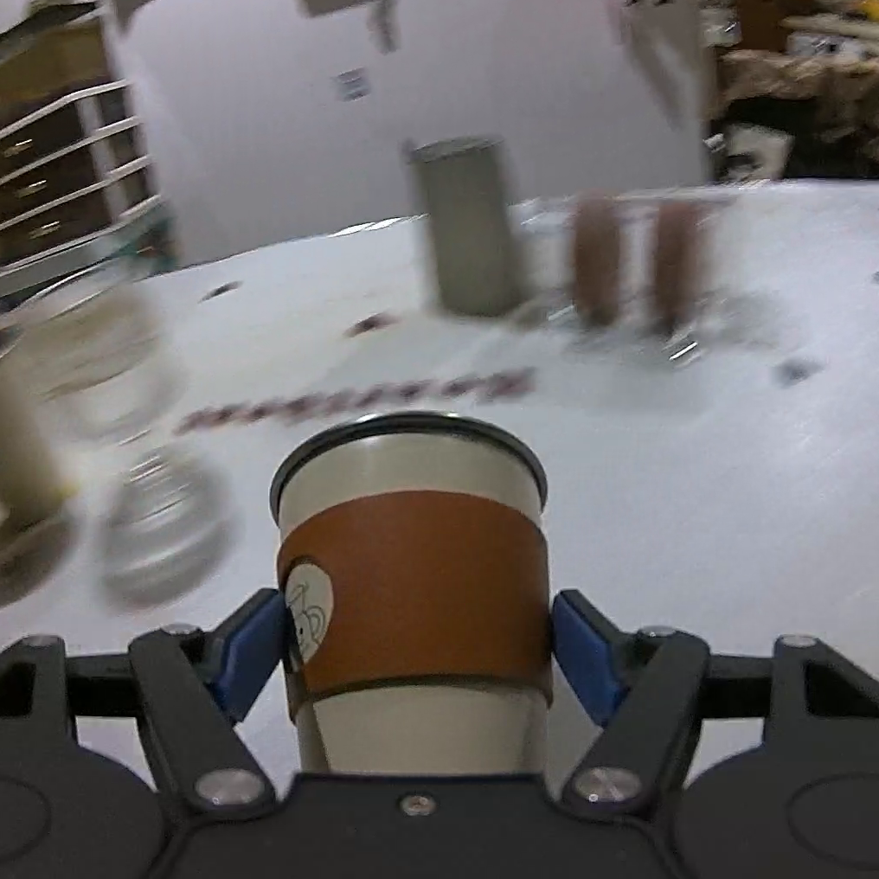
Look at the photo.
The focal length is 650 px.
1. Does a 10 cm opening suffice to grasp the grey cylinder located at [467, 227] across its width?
yes
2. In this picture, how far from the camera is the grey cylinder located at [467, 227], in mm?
406
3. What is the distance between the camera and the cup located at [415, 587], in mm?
117
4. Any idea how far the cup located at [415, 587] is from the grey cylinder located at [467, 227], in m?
0.335
